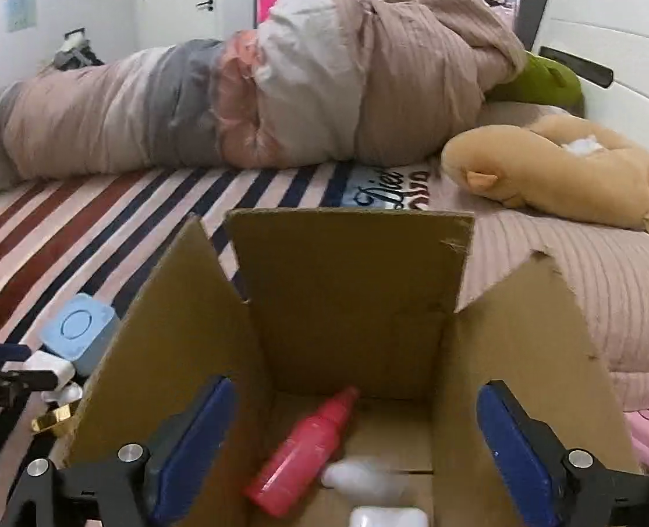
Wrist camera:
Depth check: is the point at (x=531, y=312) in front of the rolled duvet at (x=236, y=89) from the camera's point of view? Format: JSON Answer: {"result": true}
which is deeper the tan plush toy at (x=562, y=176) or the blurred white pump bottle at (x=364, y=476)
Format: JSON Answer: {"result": "tan plush toy"}
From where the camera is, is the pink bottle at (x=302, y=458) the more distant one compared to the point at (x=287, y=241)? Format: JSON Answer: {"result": true}
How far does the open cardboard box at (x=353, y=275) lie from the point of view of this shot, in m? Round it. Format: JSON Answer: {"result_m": 0.20}
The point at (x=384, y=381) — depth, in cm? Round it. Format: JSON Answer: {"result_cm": 26}
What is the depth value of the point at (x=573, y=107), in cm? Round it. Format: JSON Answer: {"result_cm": 65}
